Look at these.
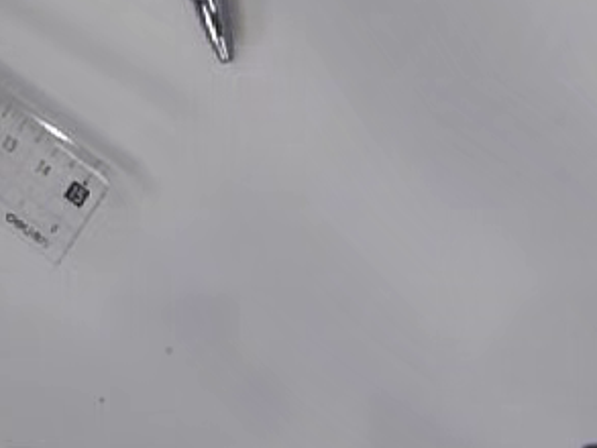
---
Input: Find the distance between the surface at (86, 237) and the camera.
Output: 26.3 cm
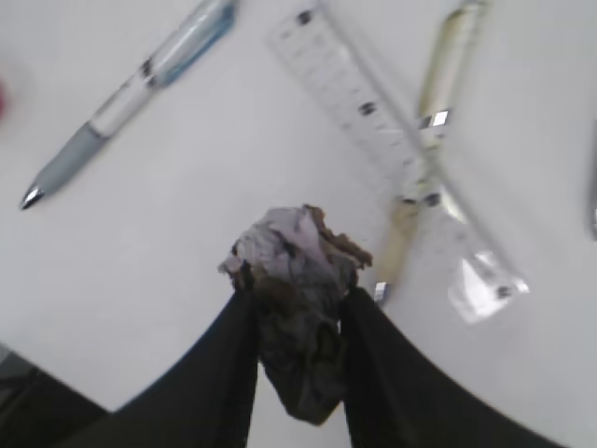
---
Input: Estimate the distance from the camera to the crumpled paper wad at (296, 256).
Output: 10.8 cm
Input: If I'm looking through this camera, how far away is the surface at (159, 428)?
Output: 6.4 cm
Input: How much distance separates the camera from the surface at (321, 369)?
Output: 10.6 cm
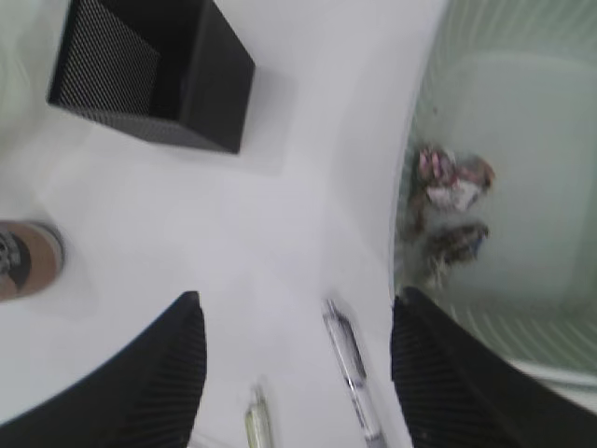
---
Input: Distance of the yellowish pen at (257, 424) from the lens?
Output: 30.5 cm
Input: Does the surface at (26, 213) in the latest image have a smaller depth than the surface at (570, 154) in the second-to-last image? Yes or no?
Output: no
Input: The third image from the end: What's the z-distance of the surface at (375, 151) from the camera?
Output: 25.3 cm
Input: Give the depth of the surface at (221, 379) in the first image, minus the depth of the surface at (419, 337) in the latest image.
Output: 17.1 cm
